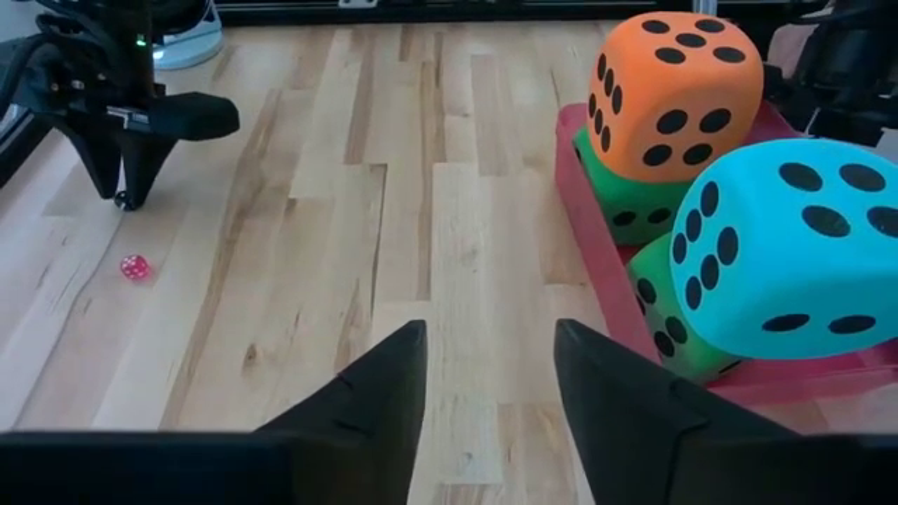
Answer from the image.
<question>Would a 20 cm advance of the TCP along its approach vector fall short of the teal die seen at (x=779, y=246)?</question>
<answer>nope</answer>
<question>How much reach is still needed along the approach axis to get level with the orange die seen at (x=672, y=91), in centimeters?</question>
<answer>16.9 cm</answer>
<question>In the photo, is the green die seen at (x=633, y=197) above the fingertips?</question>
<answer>yep</answer>
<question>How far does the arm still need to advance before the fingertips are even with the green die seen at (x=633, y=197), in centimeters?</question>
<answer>22.0 cm</answer>
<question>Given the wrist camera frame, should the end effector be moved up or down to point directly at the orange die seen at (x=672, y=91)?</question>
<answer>up</answer>
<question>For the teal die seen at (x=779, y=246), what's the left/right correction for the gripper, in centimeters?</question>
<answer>right by 11.9 cm</answer>
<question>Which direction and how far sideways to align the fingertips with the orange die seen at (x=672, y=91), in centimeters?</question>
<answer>right by 11.0 cm</answer>
